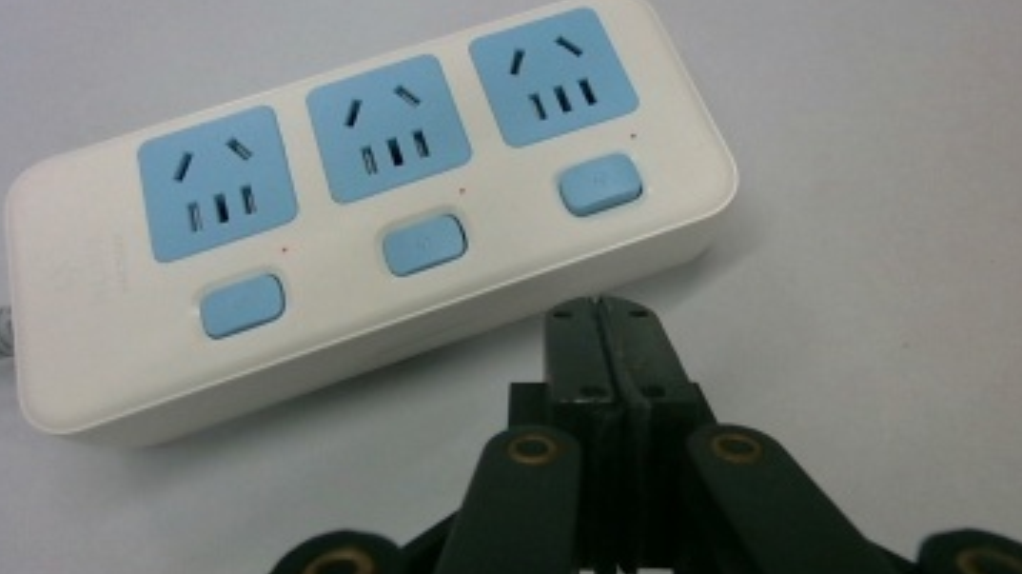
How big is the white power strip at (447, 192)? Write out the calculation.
Physical size ≈ 16.5 cm
Edges: (15, 328), (707, 111)
Size in pixels = √((707 − 15)² + (328 − 111)²) = 725 px
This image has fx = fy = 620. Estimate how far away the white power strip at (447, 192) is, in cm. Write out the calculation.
Distance = focal length × physical size / size in pixels = 620 × 16.5 / 725 = 14.1 cm
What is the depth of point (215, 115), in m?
0.153
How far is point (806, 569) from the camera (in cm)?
5.4
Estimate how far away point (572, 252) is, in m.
0.138
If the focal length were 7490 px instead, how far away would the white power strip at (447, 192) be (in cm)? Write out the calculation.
Distance = focal length × physical size / size in pixels = 7490 × 16.5 / 725 = 170.5 cm
